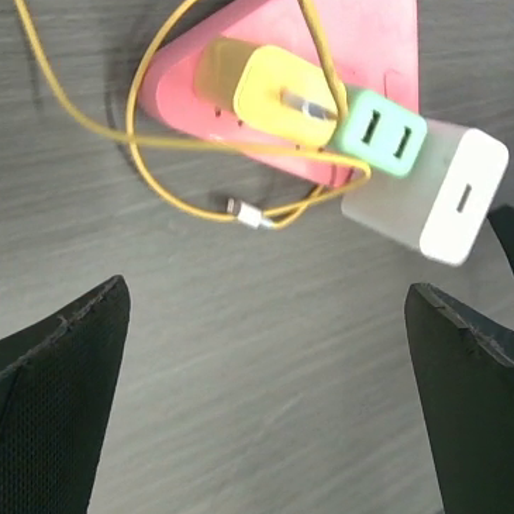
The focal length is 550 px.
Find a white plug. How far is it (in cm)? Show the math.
Position in the image: (431, 210)
Edge pixels: (398, 241), (456, 126)
Size in pixels = √((456 − 398)² + (241 − 126)²) = 129 px
Real size ≈ 5.1 cm
Distance = focal length × real size ÷ size in pixels = 550 × 5.1 ÷ 129 = 21.7 cm
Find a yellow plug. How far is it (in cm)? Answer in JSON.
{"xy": [278, 93], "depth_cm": 18.5}
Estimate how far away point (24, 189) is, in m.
0.218
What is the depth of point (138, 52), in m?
0.232
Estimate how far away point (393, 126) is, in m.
0.209
